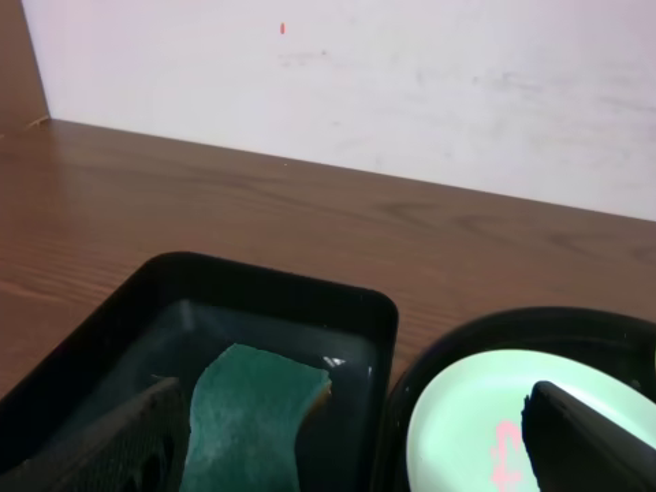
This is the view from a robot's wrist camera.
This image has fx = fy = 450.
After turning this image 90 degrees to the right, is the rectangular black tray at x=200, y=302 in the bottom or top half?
Top.
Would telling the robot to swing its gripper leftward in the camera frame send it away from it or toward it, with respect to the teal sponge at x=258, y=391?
Toward it.
